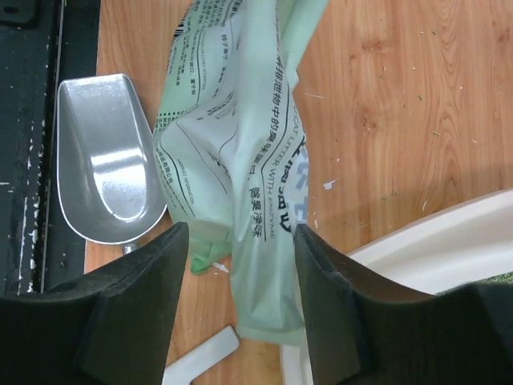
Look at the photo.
### Seen from the wrist camera, is moving the bag at <232, 156> toward the silver metal scoop at <111, 196> a move to the right or to the left?
Left

### Which is it for the bag at <232, 156> to reach the silver metal scoop at <111, 196>: farther from the camera, or closer to it?
Farther

